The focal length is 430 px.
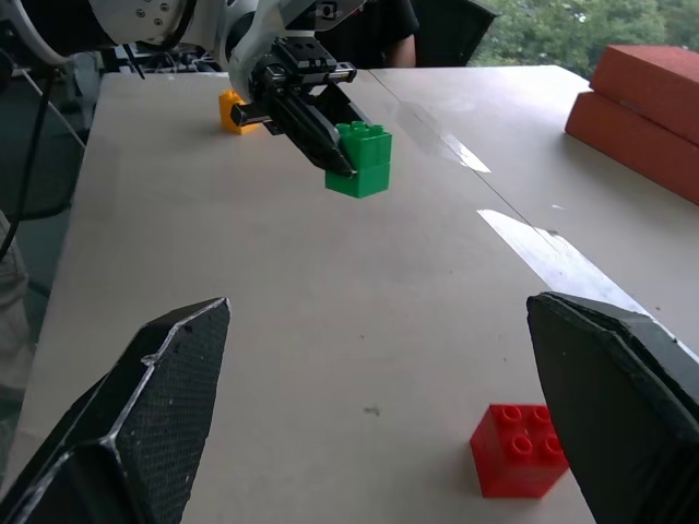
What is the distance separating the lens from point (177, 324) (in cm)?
7.7

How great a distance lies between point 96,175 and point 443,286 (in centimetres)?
33.7

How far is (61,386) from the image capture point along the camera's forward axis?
23.6cm

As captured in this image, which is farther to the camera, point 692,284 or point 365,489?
point 692,284

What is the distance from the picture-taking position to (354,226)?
0.367 meters

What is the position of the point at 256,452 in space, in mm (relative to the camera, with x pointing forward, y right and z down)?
(215, -44, 95)

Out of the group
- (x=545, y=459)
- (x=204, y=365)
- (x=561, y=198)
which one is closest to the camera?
(x=204, y=365)

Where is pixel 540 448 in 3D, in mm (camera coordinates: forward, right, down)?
(191, 88, 83)

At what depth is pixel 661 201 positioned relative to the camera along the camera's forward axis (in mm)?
441

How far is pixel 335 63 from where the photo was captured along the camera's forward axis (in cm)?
29.2

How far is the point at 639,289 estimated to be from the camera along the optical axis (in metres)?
0.331

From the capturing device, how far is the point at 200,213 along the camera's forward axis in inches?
14.46

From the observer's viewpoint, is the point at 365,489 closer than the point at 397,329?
Yes

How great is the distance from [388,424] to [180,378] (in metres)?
0.179

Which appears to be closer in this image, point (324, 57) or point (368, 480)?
point (368, 480)

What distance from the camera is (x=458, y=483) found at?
0.690ft

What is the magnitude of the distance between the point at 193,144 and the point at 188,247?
0.588 ft

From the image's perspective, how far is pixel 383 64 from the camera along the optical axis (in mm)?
969

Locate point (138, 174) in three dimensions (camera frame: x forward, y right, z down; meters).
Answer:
(0.412, -0.198, -0.086)

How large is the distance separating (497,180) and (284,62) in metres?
0.267

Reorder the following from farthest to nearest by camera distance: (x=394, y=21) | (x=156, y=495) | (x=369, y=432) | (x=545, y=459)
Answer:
(x=394, y=21)
(x=369, y=432)
(x=545, y=459)
(x=156, y=495)

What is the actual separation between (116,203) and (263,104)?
0.588 feet

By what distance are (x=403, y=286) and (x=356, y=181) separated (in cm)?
9.0
